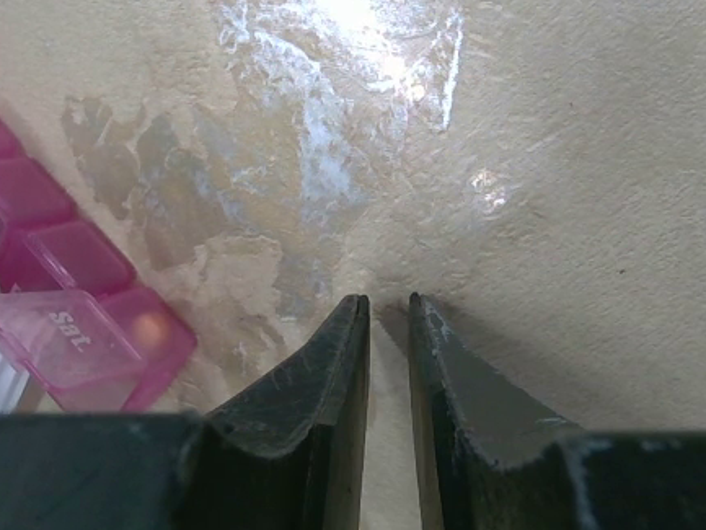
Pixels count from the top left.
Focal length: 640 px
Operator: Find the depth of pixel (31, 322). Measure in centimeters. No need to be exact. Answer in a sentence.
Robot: The range from the camera to pixel (31, 322) is 15 cm.
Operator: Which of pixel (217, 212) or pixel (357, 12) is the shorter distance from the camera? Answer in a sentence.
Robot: Pixel (217, 212) and pixel (357, 12) differ in depth, and the closer of them is pixel (357, 12).
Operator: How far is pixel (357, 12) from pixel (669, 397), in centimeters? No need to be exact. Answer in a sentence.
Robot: The vector from pixel (357, 12) to pixel (669, 397) has a length of 11 cm.
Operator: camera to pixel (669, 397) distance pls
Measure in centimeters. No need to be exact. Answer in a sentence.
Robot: Measured from the camera, pixel (669, 397) is 13 cm away.
